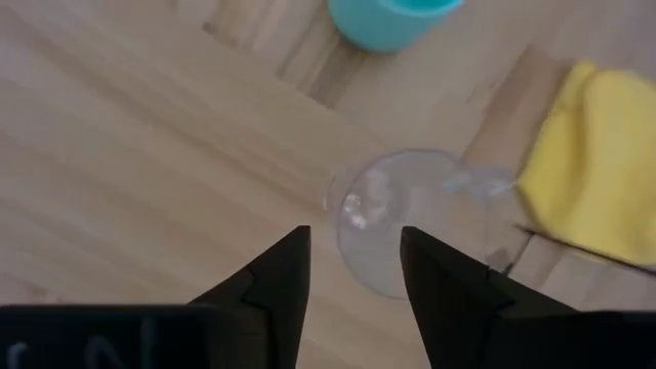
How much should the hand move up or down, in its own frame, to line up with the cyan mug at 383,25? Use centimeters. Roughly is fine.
The gripper should go 8cm up.
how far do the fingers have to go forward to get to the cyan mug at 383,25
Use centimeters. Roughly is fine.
13cm from the fingertips.
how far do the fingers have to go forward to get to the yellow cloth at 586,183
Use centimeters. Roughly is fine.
16cm from the fingertips.
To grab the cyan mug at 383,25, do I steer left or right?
Right, I think.
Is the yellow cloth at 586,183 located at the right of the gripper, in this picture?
yep
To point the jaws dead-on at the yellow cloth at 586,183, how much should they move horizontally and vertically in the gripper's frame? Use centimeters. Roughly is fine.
Shift 20cm to the right and 4cm down.
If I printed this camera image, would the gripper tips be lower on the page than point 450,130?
Yep.
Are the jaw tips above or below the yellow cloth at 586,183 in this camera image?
In the camera image, the jaw tips are below the yellow cloth at 586,183.
